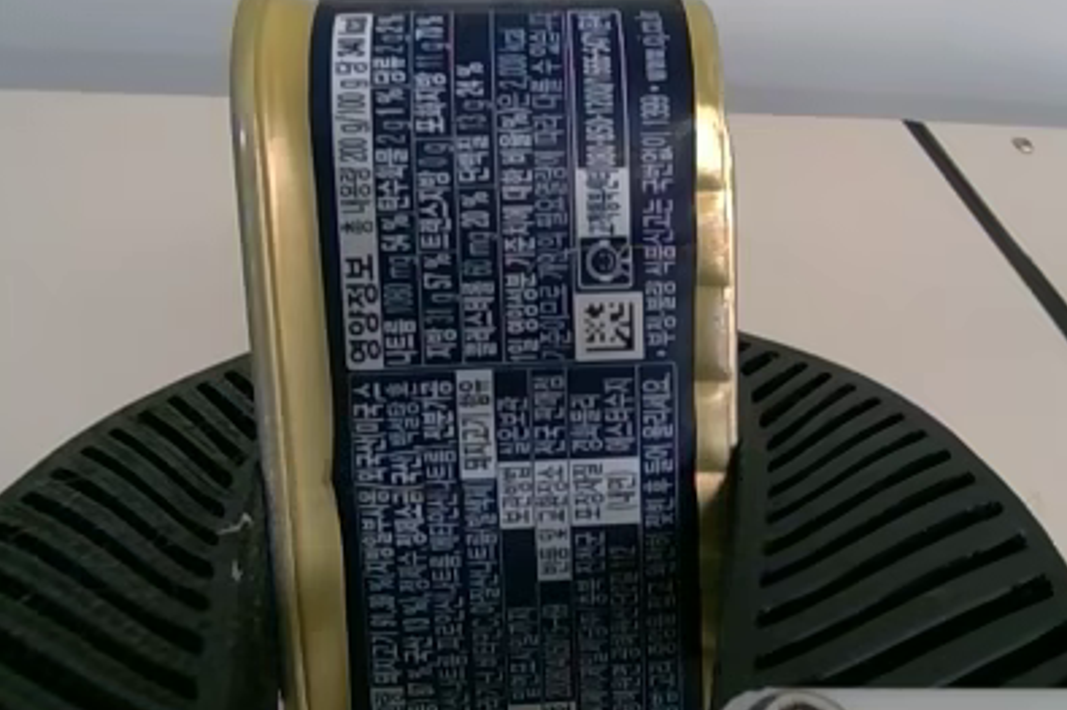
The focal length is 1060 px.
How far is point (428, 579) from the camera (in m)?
0.10
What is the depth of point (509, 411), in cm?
10.3
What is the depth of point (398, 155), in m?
0.10
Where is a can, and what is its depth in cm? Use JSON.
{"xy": [487, 182], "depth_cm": 10.1}
